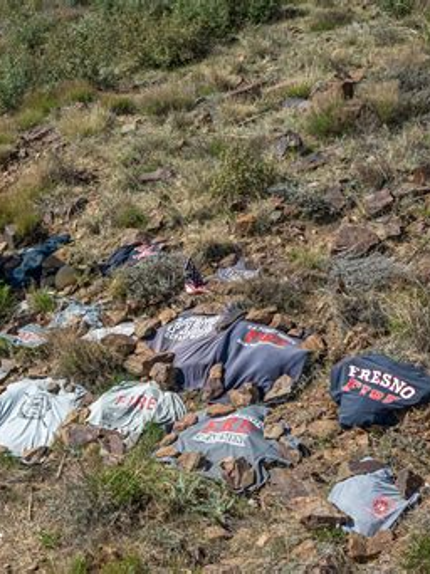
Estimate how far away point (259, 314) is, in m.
4.848
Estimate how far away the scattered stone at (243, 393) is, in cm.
433.6
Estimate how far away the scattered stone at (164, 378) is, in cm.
466.8
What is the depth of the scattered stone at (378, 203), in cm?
592.2
